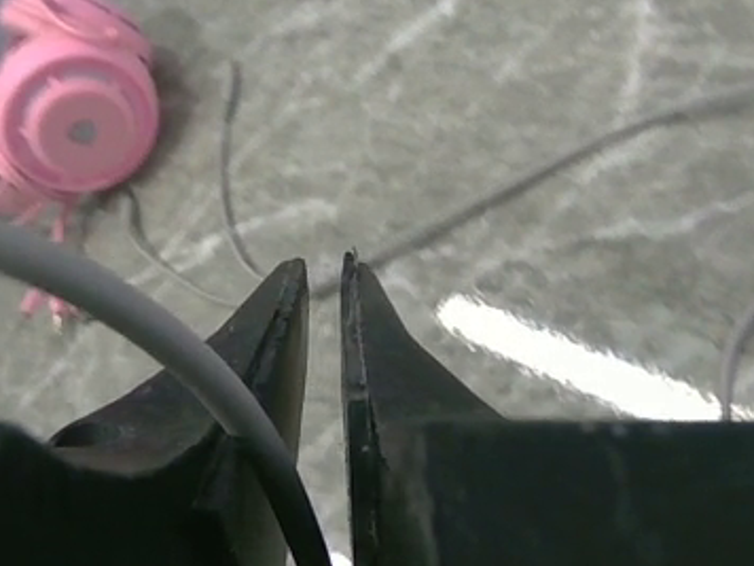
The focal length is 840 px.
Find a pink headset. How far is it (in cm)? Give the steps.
Pixel: (60, 128)
Edge pixels: (9, 46), (157, 95)
Size in the image = √((157 − 9)² + (95 − 46)²) = 156 px
Actual size ≈ 9.5 cm
Distance from the camera = focal length × actual size / size in the image = 840 × 9.5 / 156 = 51.2 cm
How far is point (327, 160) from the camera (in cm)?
46.4
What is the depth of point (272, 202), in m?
0.47
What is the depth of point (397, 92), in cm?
45.6
